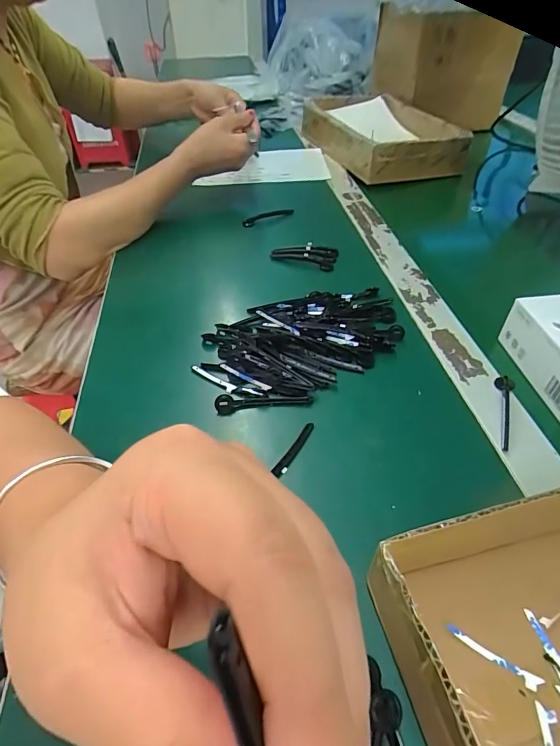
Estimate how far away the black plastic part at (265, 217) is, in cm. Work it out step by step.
Opposite edges: (242, 224), (293, 209)
True size ≈ 7.0 cm
Size in the image = √((293 - 242)² + (224 - 209)²) = 53 px
Focal length ≈ 410 px
Distance = focal length × true size / size in the image = 410 × 7.0 / 53 = 54.2 cm
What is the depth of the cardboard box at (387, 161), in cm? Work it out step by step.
Opposite edges: (306, 139), (471, 132)
True size ≈ 28.0 cm
Size in the image = √((471 - 306)² + (139 - 132)²) = 165 px
Distance = focal length × true size / size in the image = 410 × 28.0 / 165 = 69.6 cm
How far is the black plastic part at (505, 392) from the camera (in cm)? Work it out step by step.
Opposite edges: (499, 376), (507, 451)
True size ≈ 5.7 cm
Size in the image = √((507 - 499)² + (451 - 376)²) = 75 px
Distance = focal length × true size / size in the image = 410 × 5.7 / 75 = 31.2 cm
